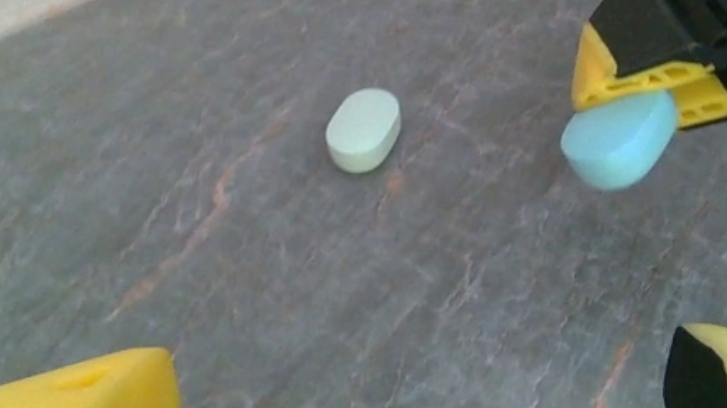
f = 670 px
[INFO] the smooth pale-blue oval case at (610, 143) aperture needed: 51 mm.
